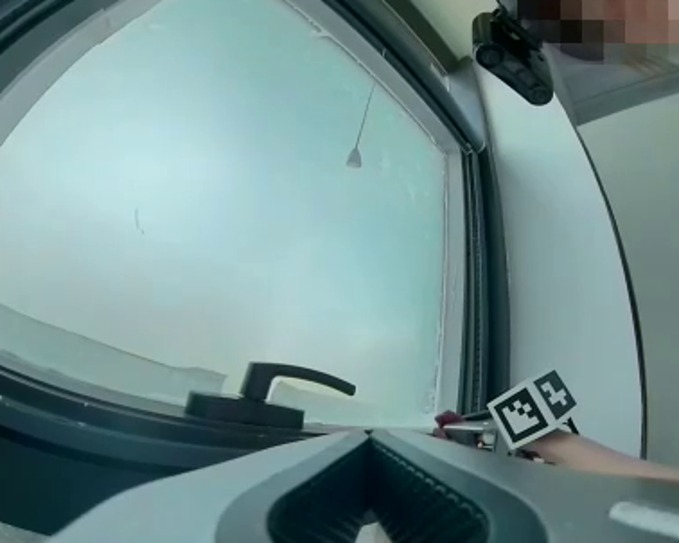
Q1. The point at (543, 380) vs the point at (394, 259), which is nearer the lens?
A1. The point at (543, 380).

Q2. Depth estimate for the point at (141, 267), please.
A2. 23.5cm.

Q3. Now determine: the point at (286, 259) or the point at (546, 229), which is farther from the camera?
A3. The point at (546, 229).

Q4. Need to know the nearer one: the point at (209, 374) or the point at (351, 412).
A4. The point at (209, 374).

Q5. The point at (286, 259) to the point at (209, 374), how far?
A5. 16.3cm.

